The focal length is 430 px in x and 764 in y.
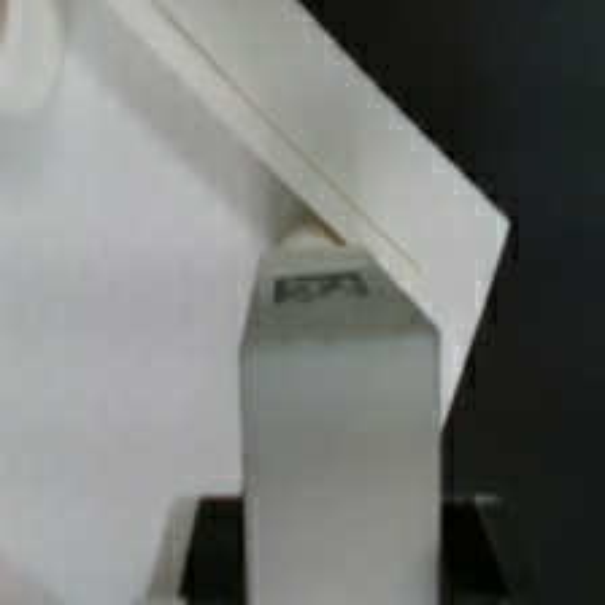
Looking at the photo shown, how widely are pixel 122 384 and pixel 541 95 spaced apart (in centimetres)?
16.3

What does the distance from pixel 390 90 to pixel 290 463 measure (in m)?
0.112

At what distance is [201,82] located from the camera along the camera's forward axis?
122 millimetres

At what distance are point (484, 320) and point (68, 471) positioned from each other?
0.522 ft

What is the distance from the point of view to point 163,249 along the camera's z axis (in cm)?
15.3

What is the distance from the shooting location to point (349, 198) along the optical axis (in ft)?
0.416

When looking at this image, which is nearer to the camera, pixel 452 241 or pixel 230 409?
pixel 452 241

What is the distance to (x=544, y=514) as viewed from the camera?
169 mm

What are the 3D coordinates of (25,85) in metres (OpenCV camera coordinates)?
(-0.086, -0.037, 0.130)

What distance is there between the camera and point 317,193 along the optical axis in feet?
0.414

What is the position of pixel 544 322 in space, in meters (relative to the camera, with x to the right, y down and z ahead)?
(0.089, 0.005, 0.162)

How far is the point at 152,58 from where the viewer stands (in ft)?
0.477

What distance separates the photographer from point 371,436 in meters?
0.060

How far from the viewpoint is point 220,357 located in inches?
6.19

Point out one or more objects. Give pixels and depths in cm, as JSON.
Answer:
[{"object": "leg", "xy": [379, 160], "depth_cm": 12.6}]

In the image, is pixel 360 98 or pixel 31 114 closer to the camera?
pixel 360 98

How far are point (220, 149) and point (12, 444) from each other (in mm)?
100

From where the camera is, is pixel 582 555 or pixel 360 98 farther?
pixel 582 555
